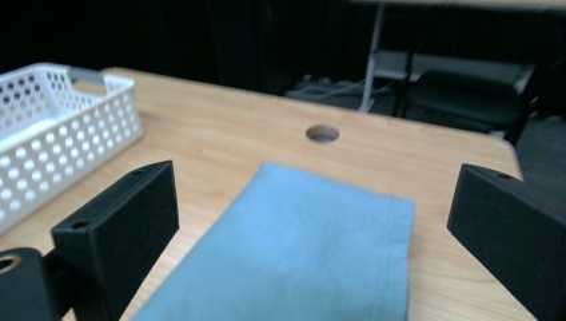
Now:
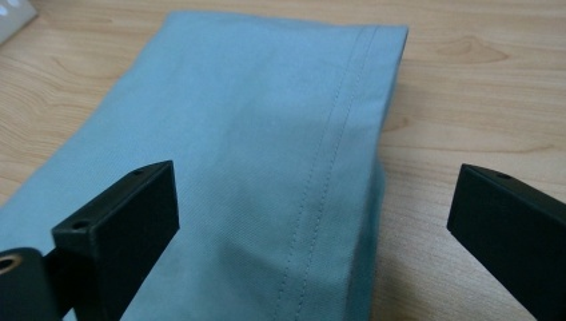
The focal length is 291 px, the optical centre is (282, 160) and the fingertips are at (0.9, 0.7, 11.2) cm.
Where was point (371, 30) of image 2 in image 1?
[396, 201]
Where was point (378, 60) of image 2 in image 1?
[402, 221]
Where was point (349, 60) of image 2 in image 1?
[387, 218]
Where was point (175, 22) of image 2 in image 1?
[269, 170]
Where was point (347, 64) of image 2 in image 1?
[387, 221]
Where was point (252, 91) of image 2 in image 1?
[335, 229]
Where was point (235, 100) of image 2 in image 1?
[324, 233]
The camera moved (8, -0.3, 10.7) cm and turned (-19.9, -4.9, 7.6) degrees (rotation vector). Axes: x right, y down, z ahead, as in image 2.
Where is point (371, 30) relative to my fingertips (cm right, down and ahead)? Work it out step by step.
In image 1: (396, 201)
Lens distortion: small
Corrected for the turn = (396, 201) rotated by (19.9, 4.9, -7.6) degrees = (427, 80)
Disparity in x = 427 − 371 = 56 px
Pixels from centre = 427 − 282 = 145 px
Depth = (focal length × move right − pixels from centre × move ahead) / disparity = (291 × 8 − 145 × 10.7) / 56 = (2328 − 1551.5) / 56 = 776.5 / 56 = 13.9 cm
Right of the camera = (x − centre x) × depth / focal length = (371 − 282) × 13.9 / 291 = 4.3 cm
Down from the camera = (y − centre y) × depth / focal length = (30 − 160) × 13.9 / 291 = -6.2 cm
Offset = (right, down, depth) − fingertips = (4.3, -6.2, 13.9) − (0.9, 0.7, 11.2) = (3.4, -6.9, 2.7) cm
Is that point where the fingertips would close? no
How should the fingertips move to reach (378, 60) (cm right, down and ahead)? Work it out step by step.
In image 1: (402, 221)
Lens distortion: small
Corrected for the turn = (402, 221) rotated by (19.9, 4.9, -7.6) degrees = (433, 101)
Disparity in x = 433 − 378 = 55 px
Pixels from centre = 433 − 282 = 151 px
Depth = (focal length × move right − pixels from centre × move ahead) / disparity = (291 × 8 − 151 × 10.7) / 55 = (2328 − 1615.7) / 55 = 712.3 / 55 = 13.0 cm
Right of the camera = (x − centre x) × depth / focal length = (378 − 282) × 13.0 / 291 = 4.3 cm
Down from the camera = (y − centre y) × depth / focal length = (60 − 160) × 13.0 / 291 = -4.5 cm
Offset = (right, down, depth) − fingertips = (4.3, -4.5, 13.0) − (0.9, 0.7, 11.2) = (3.4, -5.2, 1.8) cm
Is that point where the fingertips would close? no
